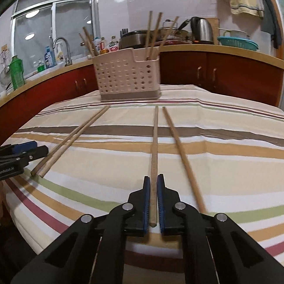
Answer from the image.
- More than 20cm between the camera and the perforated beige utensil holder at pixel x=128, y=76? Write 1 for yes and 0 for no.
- 1
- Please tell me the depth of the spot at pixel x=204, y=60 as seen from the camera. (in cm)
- 51.2cm
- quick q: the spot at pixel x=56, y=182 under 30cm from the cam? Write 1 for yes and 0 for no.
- 1
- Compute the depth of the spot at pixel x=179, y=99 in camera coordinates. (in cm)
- 32.0cm
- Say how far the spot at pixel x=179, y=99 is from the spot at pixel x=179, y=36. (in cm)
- 84.2cm
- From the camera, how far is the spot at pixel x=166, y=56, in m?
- 0.657m
